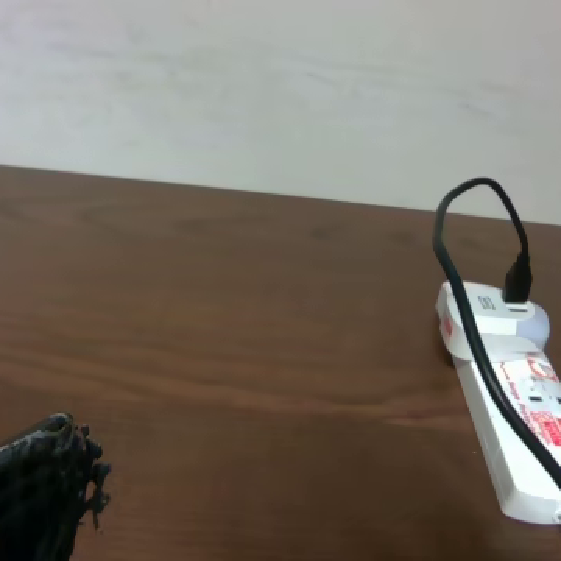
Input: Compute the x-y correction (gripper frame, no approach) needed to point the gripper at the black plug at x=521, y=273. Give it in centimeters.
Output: Move 13.2 cm to the right and 7.1 cm down.
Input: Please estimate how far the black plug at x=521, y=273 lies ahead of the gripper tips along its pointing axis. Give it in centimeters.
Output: Around 24.8 cm forward.
